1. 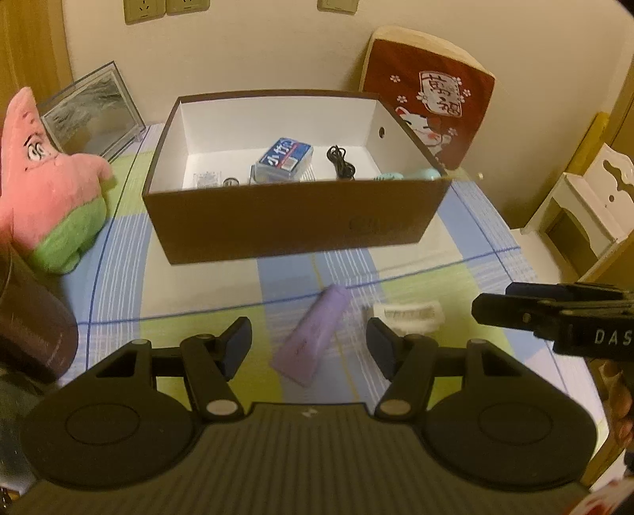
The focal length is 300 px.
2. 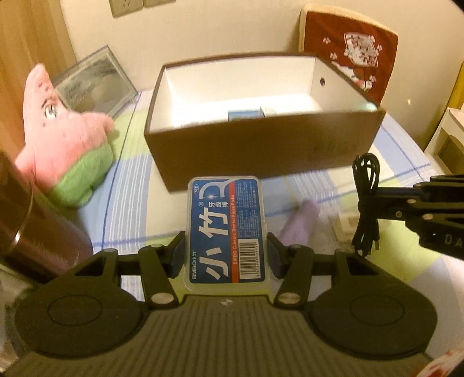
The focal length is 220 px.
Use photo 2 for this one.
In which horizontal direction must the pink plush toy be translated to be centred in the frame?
right
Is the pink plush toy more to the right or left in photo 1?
left
